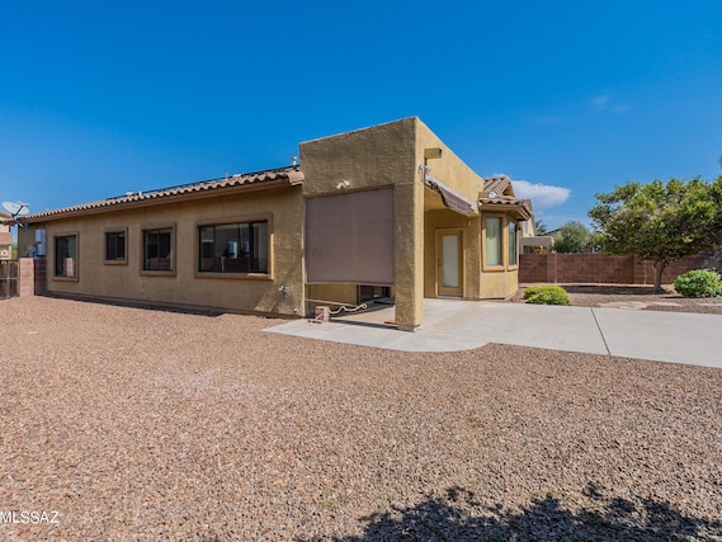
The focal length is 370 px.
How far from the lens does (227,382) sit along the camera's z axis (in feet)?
19.7

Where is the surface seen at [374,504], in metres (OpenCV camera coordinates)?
(0.12, 1.93, 3.09)

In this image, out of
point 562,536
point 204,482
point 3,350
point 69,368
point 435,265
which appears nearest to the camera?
point 562,536

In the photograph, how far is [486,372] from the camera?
6512mm

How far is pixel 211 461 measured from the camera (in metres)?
3.68

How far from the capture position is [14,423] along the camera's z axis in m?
4.44

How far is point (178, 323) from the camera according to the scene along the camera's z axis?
1158cm

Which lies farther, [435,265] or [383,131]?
[435,265]

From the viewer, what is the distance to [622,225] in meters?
20.2

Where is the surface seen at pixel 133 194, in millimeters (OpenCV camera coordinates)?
(-10566, -3556, 17115)

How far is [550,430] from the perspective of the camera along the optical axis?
437cm

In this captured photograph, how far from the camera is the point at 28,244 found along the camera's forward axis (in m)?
21.5

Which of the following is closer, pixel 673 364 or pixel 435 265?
pixel 673 364

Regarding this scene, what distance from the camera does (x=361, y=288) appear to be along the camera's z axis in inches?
545

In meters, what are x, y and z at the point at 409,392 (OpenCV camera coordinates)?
(0.72, 1.82, 5.58)

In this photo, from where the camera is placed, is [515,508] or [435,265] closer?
[515,508]

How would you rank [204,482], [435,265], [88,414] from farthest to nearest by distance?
[435,265] > [88,414] > [204,482]

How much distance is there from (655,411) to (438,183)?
24.4ft

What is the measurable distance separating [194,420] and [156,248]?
12916 mm

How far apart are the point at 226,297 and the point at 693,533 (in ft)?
42.2

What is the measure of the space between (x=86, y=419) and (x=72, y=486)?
1634mm

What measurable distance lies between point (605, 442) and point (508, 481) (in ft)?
4.90

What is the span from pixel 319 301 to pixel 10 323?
31.8ft
